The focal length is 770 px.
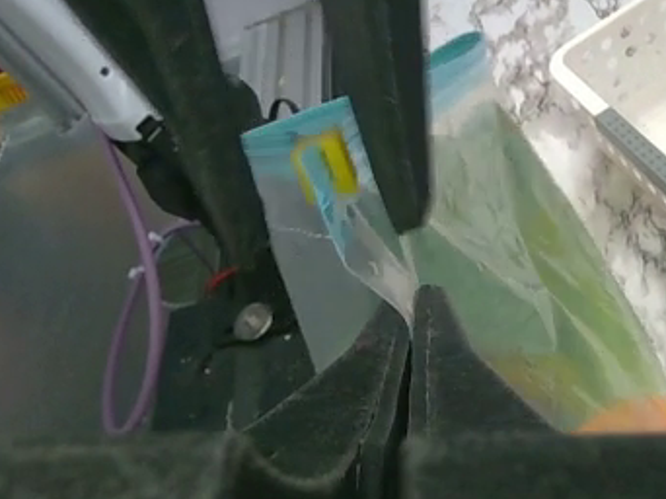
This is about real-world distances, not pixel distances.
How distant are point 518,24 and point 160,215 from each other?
0.34 metres

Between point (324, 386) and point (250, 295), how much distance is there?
473 mm

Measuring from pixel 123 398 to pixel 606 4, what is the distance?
18.48 inches

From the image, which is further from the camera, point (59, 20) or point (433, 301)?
point (59, 20)

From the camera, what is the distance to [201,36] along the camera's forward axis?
0.358 feet

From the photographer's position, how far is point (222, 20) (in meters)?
0.80

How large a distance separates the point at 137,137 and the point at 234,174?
386 millimetres

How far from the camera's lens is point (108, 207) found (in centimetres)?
72.6

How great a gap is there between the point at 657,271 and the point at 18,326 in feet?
1.70

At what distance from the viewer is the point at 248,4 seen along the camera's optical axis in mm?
786

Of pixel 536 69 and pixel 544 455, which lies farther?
pixel 536 69

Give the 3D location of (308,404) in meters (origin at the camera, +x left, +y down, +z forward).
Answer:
(0.003, 0.018, 0.093)

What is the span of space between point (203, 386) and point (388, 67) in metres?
0.45

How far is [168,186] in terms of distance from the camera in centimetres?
50.8

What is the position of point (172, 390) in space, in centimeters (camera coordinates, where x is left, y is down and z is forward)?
(10.8, 9.6, 55.5)

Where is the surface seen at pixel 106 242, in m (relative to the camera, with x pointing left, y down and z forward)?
(0.192, -0.007, 0.694)

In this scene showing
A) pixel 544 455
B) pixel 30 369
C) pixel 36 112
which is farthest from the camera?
pixel 36 112

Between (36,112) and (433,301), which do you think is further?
(36,112)

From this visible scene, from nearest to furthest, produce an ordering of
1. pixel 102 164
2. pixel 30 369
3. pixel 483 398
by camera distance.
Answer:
pixel 483 398, pixel 30 369, pixel 102 164

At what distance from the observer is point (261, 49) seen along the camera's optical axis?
769mm

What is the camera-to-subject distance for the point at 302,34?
2.470 ft

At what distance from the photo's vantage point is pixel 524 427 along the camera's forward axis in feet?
0.26

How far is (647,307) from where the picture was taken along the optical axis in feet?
1.37
